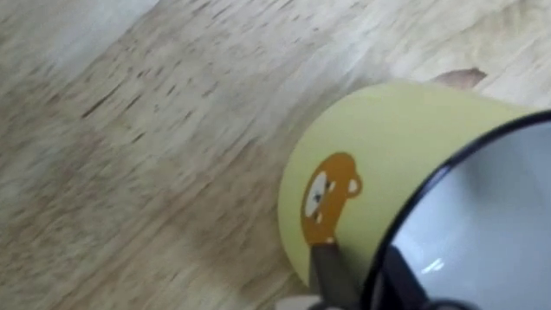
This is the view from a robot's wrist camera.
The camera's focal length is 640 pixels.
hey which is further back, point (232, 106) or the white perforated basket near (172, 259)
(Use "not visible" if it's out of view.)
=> not visible
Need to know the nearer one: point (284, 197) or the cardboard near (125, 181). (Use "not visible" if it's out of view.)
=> not visible
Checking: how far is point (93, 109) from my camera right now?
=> 0.234 meters.
